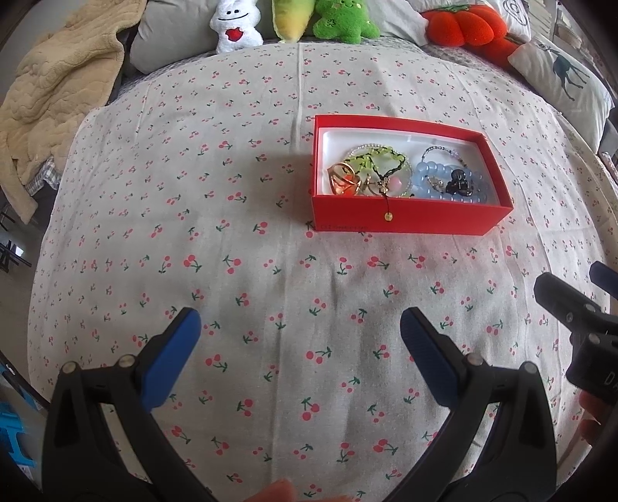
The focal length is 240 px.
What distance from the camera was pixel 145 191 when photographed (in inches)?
9.70

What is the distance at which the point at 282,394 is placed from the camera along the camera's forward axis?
14.3cm

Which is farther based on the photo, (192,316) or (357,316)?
(357,316)

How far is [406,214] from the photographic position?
171 mm

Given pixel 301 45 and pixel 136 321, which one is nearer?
pixel 136 321

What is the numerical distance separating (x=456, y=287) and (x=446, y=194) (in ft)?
0.256

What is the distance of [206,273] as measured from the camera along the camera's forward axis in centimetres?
18.6

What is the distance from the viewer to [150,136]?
0.301m

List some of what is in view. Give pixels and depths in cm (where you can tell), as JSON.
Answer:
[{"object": "red box", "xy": [410, 219], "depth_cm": 17.7}, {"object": "beige blanket", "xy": [50, 89]}, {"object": "small gold bead", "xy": [386, 217], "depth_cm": 17.5}, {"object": "blue bead bracelet", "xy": [451, 182]}, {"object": "yellow-green bracelet", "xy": [381, 158]}, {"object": "gold ring", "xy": [344, 178]}]

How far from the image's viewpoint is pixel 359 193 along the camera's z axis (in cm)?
17.6

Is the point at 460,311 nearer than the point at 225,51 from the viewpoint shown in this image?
Yes

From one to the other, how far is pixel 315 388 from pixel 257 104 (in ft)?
1.134

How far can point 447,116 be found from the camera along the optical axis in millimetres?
269

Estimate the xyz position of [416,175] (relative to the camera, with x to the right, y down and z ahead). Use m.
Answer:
(0.098, -0.057, 0.176)

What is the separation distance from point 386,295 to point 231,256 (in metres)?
0.128

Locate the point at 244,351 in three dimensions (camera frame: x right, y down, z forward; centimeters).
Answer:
(-4.0, 8.0, 16.0)

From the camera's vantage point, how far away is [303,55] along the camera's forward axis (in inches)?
12.12

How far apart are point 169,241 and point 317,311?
0.150 m
